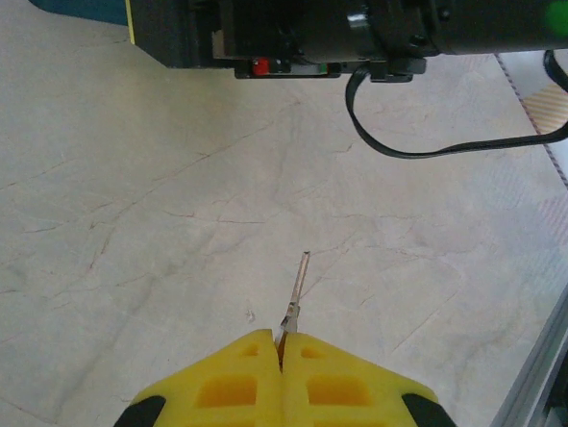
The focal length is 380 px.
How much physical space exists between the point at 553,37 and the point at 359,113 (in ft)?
0.77

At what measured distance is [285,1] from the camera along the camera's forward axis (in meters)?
0.13

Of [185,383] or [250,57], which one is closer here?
[185,383]

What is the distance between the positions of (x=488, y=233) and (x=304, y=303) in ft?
0.84

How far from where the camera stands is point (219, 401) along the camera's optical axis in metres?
0.07

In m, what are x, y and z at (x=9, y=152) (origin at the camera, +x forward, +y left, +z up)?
(0.160, 0.119, 0.026)

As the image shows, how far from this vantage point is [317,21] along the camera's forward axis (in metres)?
0.13

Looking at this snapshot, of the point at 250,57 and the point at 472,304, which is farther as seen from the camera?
the point at 472,304

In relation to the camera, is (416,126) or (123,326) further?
(416,126)

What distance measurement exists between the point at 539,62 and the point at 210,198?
65.8 cm

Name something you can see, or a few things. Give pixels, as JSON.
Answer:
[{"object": "key", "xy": [297, 286]}, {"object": "looping black cable", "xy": [477, 145]}]

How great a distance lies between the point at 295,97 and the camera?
0.28 meters

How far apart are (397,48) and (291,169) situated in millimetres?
139

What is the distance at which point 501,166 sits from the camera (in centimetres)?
45.9

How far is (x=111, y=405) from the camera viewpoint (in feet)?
0.49

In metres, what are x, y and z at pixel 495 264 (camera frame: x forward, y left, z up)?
(0.370, -0.207, -0.050)

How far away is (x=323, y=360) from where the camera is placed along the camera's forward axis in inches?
2.99

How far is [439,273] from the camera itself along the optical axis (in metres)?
0.31
